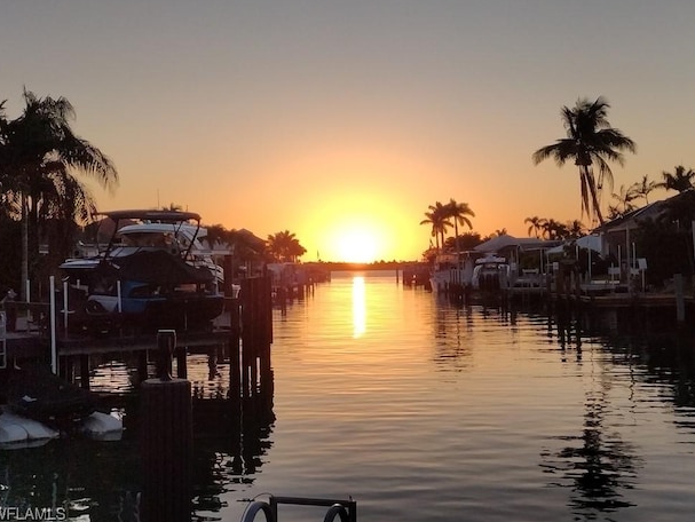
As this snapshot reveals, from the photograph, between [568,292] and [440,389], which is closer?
[440,389]

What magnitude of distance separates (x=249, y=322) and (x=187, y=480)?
17228 mm

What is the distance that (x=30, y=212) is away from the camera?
38628 mm

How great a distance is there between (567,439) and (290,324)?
39.7m

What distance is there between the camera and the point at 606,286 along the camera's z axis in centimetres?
5438

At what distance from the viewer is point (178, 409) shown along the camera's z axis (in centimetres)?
854

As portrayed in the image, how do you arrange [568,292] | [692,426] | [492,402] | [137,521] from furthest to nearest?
1. [568,292]
2. [492,402]
3. [692,426]
4. [137,521]

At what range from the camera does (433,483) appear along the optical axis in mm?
14780

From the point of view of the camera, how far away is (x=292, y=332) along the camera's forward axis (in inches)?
1954

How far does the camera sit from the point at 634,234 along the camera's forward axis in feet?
200

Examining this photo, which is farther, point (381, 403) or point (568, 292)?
point (568, 292)

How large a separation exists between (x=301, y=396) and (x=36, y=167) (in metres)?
17.4

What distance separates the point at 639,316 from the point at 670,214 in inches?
250

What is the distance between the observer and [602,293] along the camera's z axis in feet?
178

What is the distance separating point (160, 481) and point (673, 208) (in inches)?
1781

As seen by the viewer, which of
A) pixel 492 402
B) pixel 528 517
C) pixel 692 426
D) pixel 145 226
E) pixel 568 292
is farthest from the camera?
pixel 568 292

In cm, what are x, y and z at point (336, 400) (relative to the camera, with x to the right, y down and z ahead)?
(-32, 382, 2401)

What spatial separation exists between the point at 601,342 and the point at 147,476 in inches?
1308

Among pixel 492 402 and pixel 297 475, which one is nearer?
pixel 297 475

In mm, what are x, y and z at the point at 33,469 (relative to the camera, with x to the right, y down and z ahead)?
(-5753, 3831, 16007)

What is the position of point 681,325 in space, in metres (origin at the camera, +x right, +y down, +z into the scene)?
(15.72, 3.04, 41.10)

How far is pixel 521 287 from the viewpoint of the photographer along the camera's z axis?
73190 mm

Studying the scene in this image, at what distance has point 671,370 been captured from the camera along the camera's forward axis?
2904 cm
